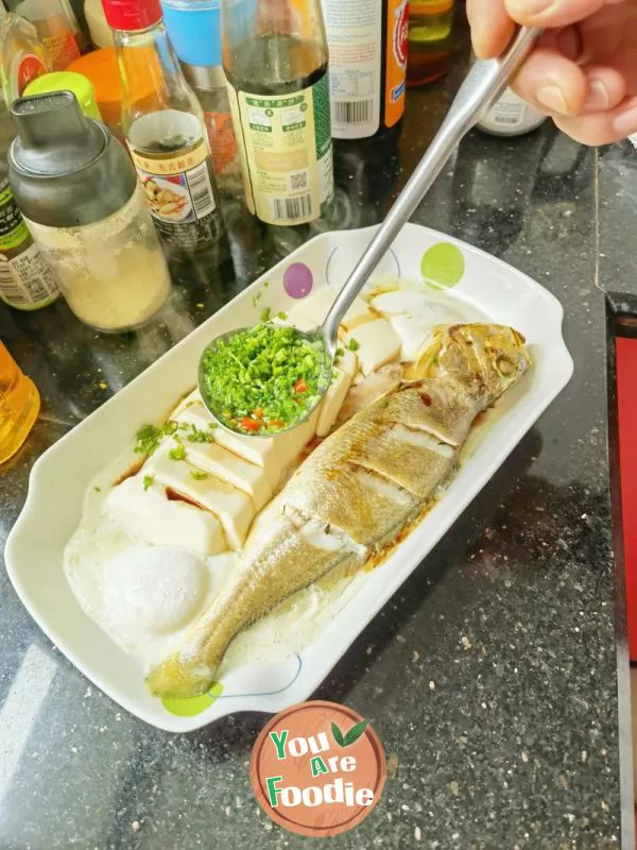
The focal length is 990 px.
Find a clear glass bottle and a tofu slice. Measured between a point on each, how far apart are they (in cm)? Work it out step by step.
Clear glass bottle: pixel (87, 213), depth ≈ 53.3 cm
Tofu slice: pixel (165, 519), depth ≈ 53.2 cm
Offset in the image plane ≈ 17.0 cm
Depth offset = 53.3 − 53.2 = 0.1 cm
Straight-line distance = √(offset in the image plane² + depth offset²) = √(17.0² + 0.1²) = 17.0 cm
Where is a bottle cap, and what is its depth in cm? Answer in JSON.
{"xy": [66, 164], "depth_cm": 51.5}
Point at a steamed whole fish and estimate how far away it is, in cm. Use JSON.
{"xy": [355, 490], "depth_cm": 53.2}
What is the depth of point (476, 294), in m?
0.625
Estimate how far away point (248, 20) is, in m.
0.603
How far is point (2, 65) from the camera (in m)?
0.598
